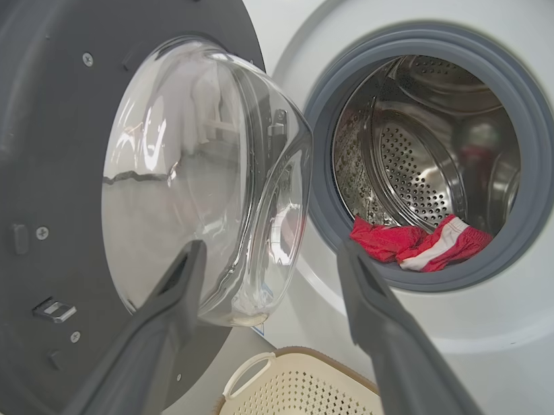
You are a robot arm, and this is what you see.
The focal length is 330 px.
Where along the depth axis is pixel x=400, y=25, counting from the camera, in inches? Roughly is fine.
Approximately 15 in
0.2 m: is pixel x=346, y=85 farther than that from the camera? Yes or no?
Yes
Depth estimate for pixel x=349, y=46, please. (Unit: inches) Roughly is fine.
Approximately 17 in
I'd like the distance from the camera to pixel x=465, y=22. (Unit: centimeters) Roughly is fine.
Approximately 34 cm
